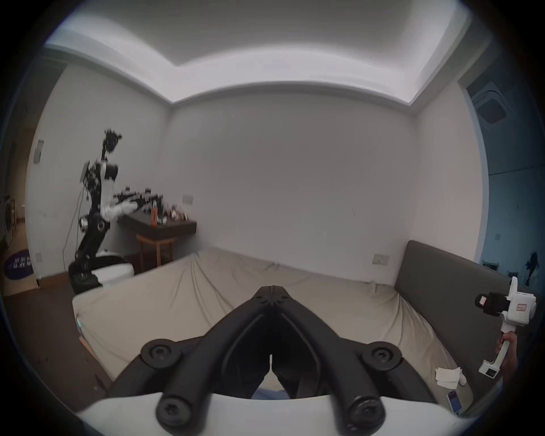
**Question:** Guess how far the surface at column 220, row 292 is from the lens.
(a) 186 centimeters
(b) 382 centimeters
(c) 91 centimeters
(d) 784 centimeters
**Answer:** (c)

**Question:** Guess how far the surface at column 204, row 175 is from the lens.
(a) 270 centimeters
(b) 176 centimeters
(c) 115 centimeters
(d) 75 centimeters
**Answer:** (b)

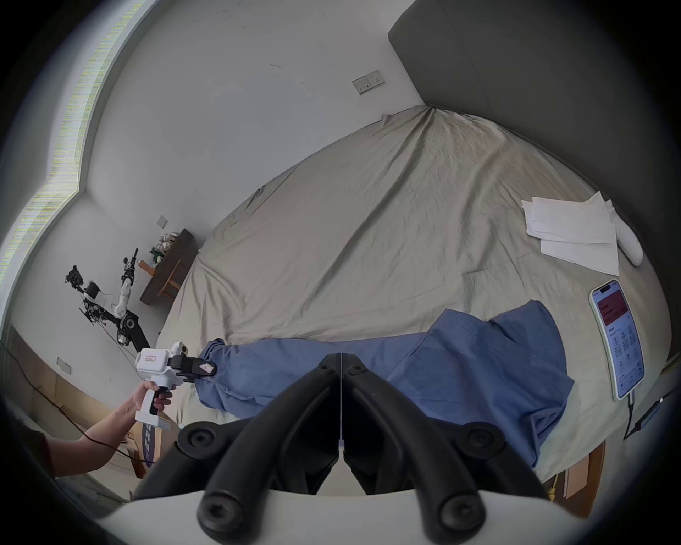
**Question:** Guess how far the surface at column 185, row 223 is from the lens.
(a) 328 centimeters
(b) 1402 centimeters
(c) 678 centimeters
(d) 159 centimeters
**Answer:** (d)

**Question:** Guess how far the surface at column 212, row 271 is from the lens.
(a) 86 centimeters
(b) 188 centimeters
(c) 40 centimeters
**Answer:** (a)

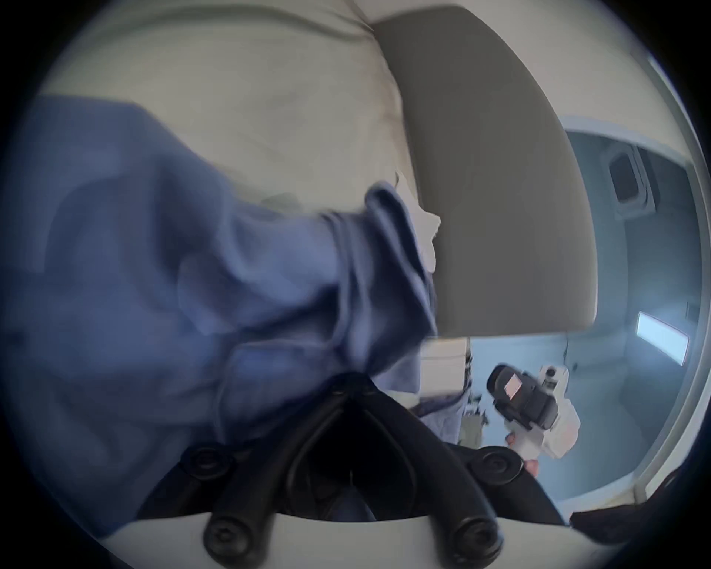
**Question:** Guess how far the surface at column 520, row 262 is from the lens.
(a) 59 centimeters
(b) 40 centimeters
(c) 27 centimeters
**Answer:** (b)

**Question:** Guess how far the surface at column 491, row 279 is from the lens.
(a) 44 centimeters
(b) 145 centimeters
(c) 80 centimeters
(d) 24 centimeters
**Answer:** (a)

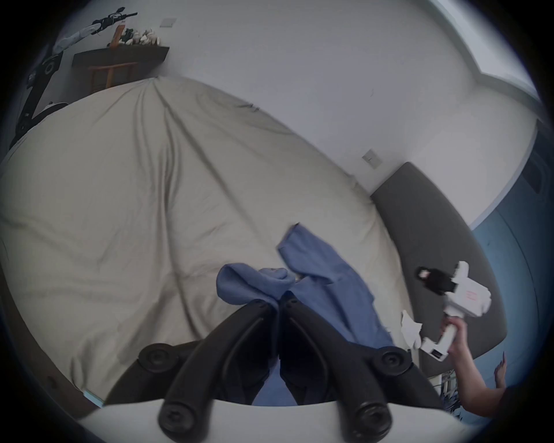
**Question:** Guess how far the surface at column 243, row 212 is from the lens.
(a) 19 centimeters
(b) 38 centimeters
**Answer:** (b)

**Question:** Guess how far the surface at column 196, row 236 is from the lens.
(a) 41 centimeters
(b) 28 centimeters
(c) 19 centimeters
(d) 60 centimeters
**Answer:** (b)

